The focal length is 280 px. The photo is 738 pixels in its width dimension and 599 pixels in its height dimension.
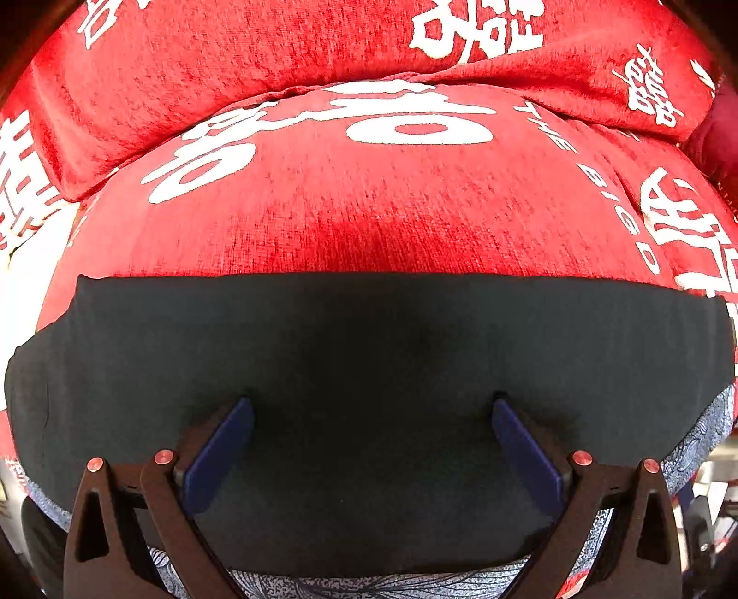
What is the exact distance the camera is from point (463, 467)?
98mm

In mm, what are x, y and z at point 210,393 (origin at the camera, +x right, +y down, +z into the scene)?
(-74, 36, 112)

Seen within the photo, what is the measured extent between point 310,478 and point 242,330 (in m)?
0.07

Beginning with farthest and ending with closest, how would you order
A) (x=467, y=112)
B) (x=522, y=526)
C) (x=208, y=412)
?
(x=467, y=112), (x=208, y=412), (x=522, y=526)

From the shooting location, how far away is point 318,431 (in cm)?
10.5

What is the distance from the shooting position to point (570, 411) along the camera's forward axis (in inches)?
4.08

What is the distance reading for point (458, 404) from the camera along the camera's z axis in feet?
0.34

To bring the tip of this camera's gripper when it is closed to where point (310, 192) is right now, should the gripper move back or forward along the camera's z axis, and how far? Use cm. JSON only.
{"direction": "forward", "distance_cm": 3.9}

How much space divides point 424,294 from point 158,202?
0.815 feet

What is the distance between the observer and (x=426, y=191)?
16.5 centimetres

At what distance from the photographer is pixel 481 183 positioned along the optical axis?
0.17 m

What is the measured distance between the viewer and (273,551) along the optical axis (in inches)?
3.30

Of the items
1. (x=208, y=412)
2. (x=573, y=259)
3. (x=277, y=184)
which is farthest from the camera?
(x=277, y=184)

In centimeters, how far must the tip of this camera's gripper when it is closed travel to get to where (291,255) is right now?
8.1

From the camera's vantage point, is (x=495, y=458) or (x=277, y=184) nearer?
(x=495, y=458)

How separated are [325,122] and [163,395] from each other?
0.811ft

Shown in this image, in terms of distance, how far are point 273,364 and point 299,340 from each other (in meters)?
0.01

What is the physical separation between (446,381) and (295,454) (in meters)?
0.07

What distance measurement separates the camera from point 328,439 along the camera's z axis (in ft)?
0.34

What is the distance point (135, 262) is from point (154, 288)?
0.06 meters

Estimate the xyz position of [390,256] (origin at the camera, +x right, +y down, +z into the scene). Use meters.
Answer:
(0.010, -0.030, 0.144)

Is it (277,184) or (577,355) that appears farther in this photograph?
(277,184)

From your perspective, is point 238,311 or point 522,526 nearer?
point 522,526

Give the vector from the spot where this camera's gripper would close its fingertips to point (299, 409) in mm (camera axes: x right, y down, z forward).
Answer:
(-29, 3, -22)

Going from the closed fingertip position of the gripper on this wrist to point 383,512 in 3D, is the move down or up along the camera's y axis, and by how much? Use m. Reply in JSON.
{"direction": "down", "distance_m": 0.042}

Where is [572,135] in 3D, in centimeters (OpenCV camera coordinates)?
(24.2, -21.6, 22.7)

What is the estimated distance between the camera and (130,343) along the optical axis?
0.12 metres
